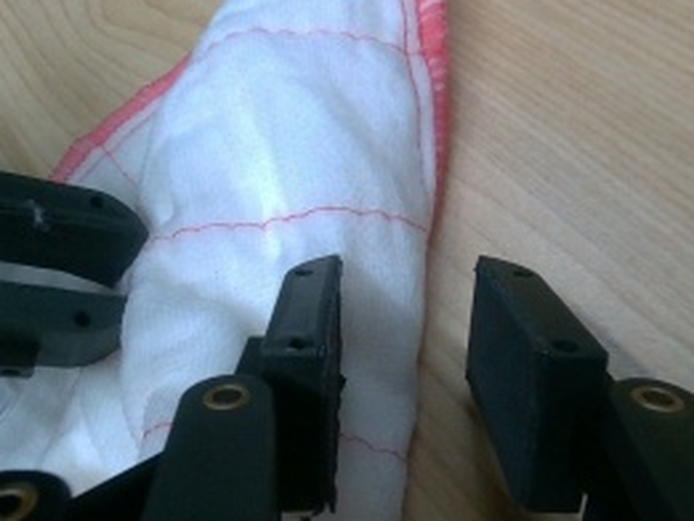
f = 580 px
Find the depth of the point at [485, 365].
The point at [485, 365] sits about 0.089 metres away.
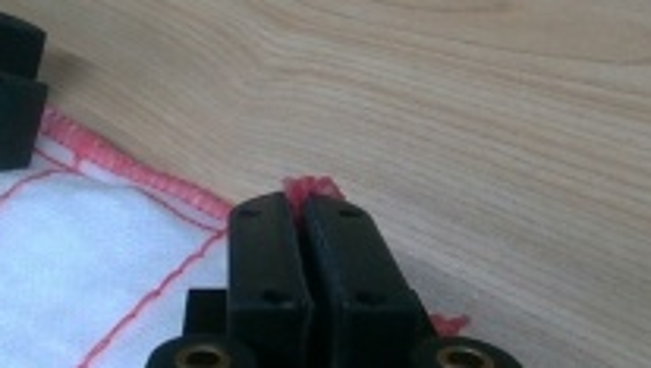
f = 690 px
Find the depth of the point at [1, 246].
The point at [1, 246] sits about 0.143 metres away.
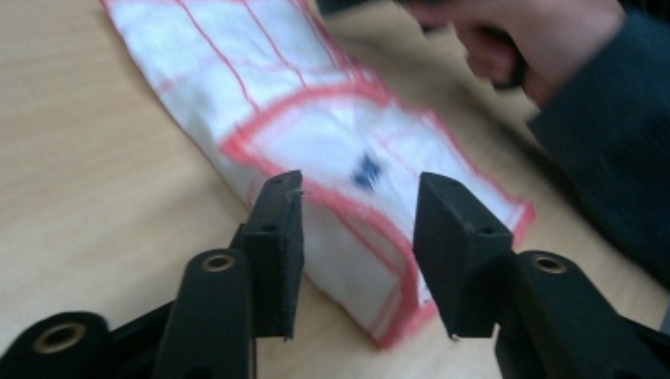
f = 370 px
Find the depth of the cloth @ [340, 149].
The cloth @ [340, 149] sits about 0.194 metres away.
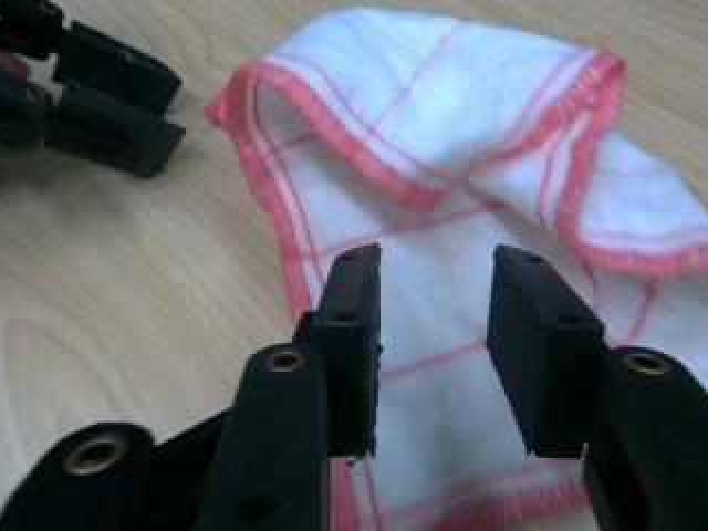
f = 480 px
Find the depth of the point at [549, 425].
The point at [549, 425] sits about 0.076 metres away.
